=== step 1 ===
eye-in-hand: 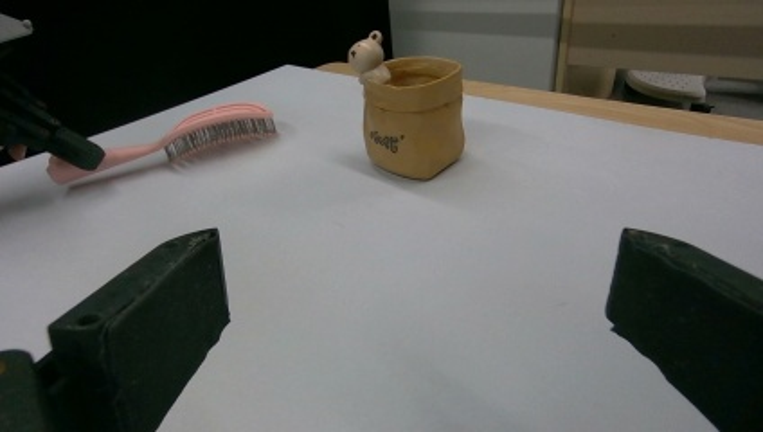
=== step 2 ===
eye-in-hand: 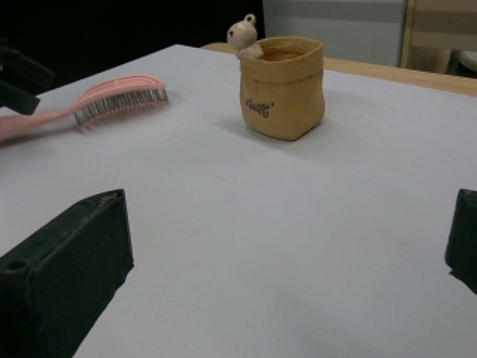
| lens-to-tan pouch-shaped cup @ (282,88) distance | 278mm. |
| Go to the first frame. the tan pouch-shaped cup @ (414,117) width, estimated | 76mm. |
